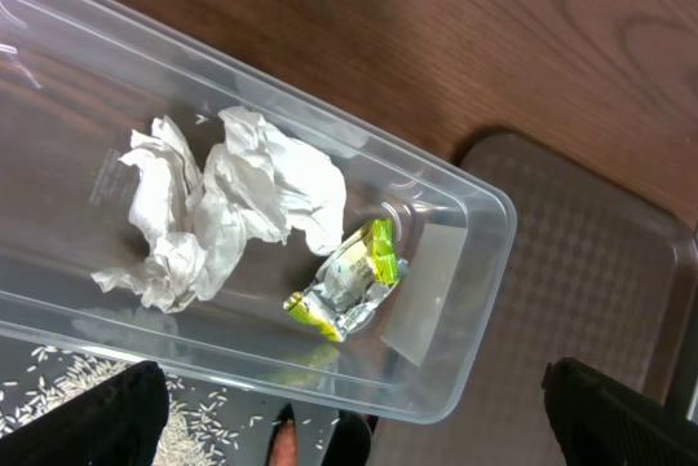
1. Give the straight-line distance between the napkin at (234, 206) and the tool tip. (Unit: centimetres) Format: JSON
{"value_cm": 14.8}
